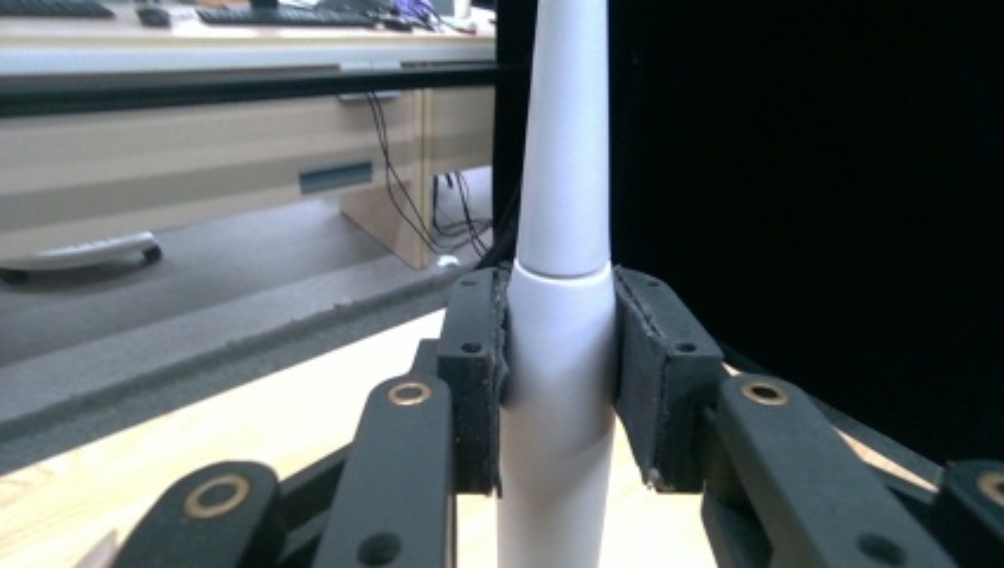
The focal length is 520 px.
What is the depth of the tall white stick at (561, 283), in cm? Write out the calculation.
Physical size ≈ 1.8 cm
Edge pixels: (511, 282), (611, 285)
Size in the image = √((611 − 511)² + (285 − 282)²) = 100 px
Distance = focal length × physical size / size in the image = 520 × 1.8 / 100 = 9.4 cm
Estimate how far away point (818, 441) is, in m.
0.061
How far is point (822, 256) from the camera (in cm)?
62.3
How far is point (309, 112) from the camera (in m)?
1.288
